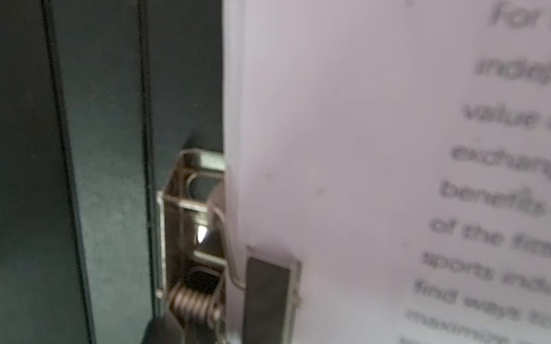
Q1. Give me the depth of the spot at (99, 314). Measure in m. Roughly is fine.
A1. roughly 0.14 m

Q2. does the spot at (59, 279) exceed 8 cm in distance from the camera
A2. yes

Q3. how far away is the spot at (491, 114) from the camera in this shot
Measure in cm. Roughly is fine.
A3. roughly 7 cm

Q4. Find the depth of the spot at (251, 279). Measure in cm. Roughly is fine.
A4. roughly 9 cm

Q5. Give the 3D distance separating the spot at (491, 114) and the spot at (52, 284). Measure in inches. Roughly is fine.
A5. roughly 5 in

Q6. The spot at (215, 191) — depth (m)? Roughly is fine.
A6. roughly 0.09 m

